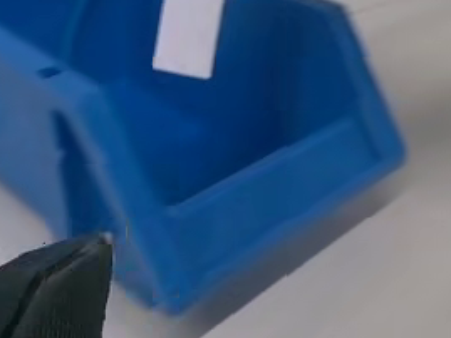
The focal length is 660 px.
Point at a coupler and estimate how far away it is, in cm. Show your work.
Pixel: (191, 12)
Edges: (160, 9), (220, 19)
Apparent size = √((220 − 160)² + (19 − 9)²) = 61 px
Physical size ≈ 1.8 cm
Depth = focal length × physical size ÷ apparent size = 660 × 1.8 ÷ 61 = 19.5 cm
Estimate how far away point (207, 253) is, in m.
0.196
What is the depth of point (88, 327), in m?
0.091
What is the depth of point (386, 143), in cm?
24.8
